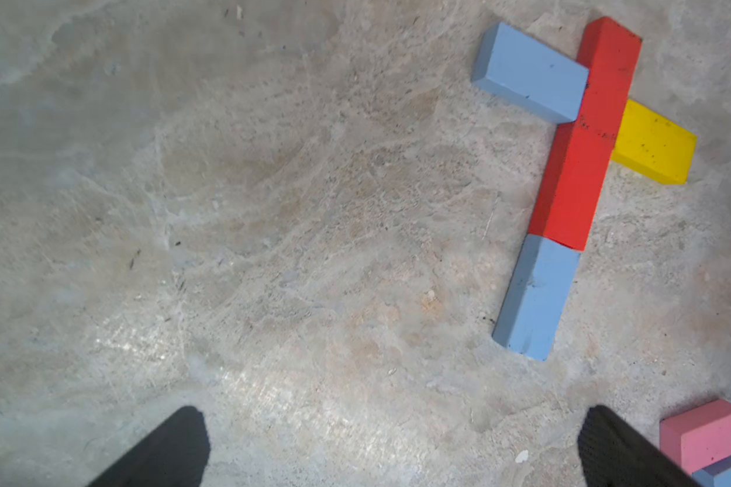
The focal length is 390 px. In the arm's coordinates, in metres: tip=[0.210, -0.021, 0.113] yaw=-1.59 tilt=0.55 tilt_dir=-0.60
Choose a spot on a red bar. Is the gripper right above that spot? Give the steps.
Red bar: at (589, 131)
Spot straight below the gripper: (329, 306)
Error right in the picture ≈ 0.138 m
Error up in the picture ≈ 0.082 m
Picture right, in the arm's axes = (cos(yaw), sin(yaw)) = (cos(-1.59), sin(-1.59)) = (-0.019, -1.000)
Picture up, in the arm's axes = (-sin(yaw), cos(yaw)) = (1.000, -0.019)
Move = error right · picture right + error up · picture up = 0.138 · (-0.019, -1.000) + 0.082 · (1.000, -0.019) = (0.079, -0.140) m
New position = tip + move = (0.210, -0.021) + (0.079, -0.140) = (0.289, -0.161) m
Length of the move = √(0.079² + (-0.140)²) = 0.161 m
Lined up (within 0.02 m)? 0.161 ≥ 0.02, so no
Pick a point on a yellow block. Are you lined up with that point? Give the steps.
Yellow block: at (651, 142)
Spot straight below the gripper: (329, 306)
Error right in the picture ≈ 0.184 m
Error up in the picture ≈ 0.078 m
Picture right, in the arm's axes = (cos(yaw), sin(yaw)) = (cos(-1.59), sin(-1.59)) = (-0.019, -1.000)
Picture up, in the arm's axes = (-sin(yaw), cos(yaw)) = (1.000, -0.019)
Move = error right · picture right + error up · picture up = 0.184 · (-0.019, -1.000) + 0.078 · (1.000, -0.019) = (0.075, -0.185) m
New position = tip + move = (0.210, -0.021) + (0.075, -0.185) = (0.285, -0.206) m
Length of the move = √(0.075² + (-0.185)²) = 0.200 m
Lined up (within 0.02 m)? 0.200 ≥ 0.02, so no
